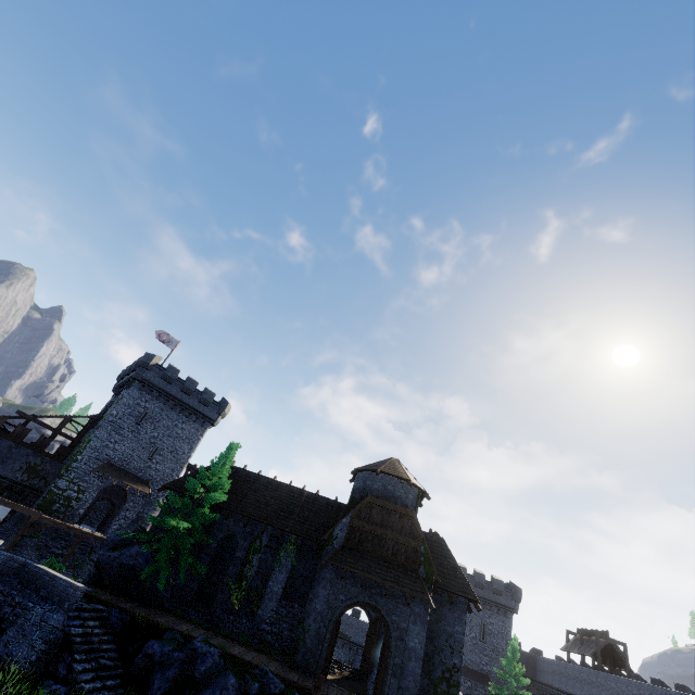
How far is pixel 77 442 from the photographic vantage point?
119 feet

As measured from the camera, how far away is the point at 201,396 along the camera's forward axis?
41.9 meters

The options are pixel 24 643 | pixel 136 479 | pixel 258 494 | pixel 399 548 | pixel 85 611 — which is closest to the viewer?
pixel 24 643

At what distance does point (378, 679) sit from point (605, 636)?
1426 inches

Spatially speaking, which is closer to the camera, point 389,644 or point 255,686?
point 255,686

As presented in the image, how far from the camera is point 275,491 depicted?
25953 mm

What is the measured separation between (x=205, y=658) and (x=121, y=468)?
27150 millimetres

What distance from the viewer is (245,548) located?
2286 cm

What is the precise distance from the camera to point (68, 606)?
13648 millimetres

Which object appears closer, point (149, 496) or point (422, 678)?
point (422, 678)

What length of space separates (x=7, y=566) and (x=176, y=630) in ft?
24.7

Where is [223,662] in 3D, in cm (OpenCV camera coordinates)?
(-526, 1334, 1470)

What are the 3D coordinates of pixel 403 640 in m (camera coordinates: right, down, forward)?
(2.90, 15.19, 18.03)

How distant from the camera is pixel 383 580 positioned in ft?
62.2

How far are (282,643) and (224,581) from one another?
5.00 m

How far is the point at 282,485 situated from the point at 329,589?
28.9 feet

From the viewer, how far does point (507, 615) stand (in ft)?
154

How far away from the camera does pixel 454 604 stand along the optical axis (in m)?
21.4

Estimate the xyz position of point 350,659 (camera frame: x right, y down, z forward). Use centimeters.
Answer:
(36, 4189, 4662)

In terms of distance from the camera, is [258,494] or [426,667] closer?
[426,667]

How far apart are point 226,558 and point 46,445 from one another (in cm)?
2466

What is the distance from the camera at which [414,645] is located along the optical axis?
17875mm

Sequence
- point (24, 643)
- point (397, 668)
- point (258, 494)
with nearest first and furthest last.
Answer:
point (24, 643)
point (397, 668)
point (258, 494)
